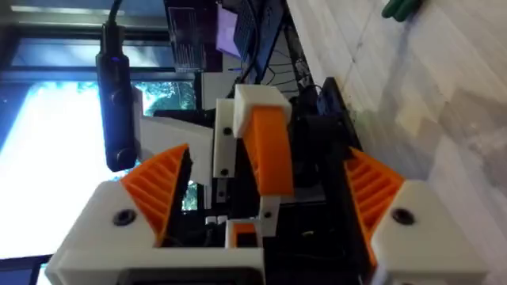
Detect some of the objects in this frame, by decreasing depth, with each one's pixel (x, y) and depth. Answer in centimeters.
- window: [52, 153]; 313.1 cm
- purple paper: [226, 20]; 172.0 cm
- black keyboard: [244, 31]; 113.9 cm

